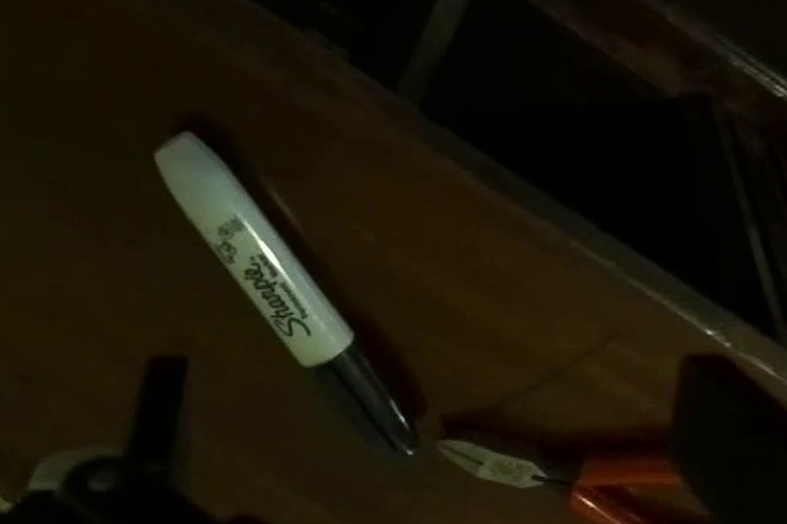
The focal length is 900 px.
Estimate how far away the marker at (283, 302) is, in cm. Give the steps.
True span: about 1.9 cm
Edges: (265, 316), (313, 280)
Apparent span = sqrt((313 - 265)^2 + (316 - 280)^2) = 60 px
Distance from the camera = focal length * true span / apparent span = 900 * 1.9 / 60 = 28.5 cm
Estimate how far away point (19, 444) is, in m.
0.392
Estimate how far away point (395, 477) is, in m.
0.338
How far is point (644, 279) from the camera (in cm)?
26.3
